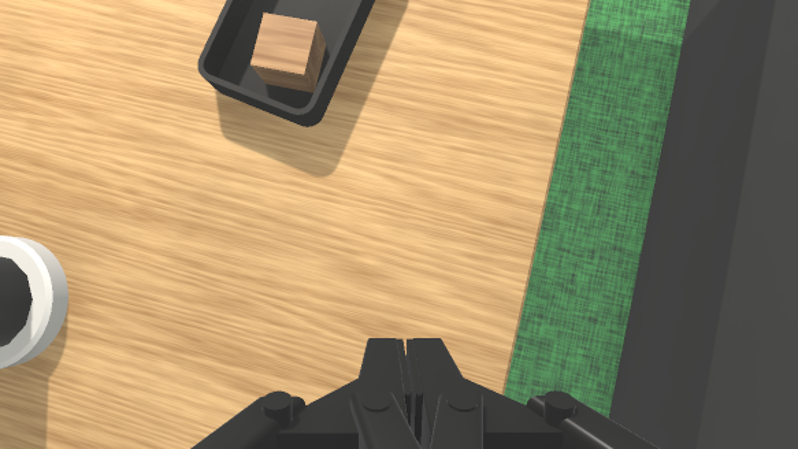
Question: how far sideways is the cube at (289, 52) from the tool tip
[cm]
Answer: It comes to 5.1 cm left.

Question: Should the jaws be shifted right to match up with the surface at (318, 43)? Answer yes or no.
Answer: No.

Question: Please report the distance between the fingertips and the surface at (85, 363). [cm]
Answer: roughly 34.5 cm

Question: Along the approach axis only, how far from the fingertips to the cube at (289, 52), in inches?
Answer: Estimated 10.7 in.

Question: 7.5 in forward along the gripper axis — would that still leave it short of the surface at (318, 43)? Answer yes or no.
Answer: Yes.

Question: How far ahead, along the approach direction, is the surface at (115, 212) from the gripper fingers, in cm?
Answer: It's 28.1 cm.

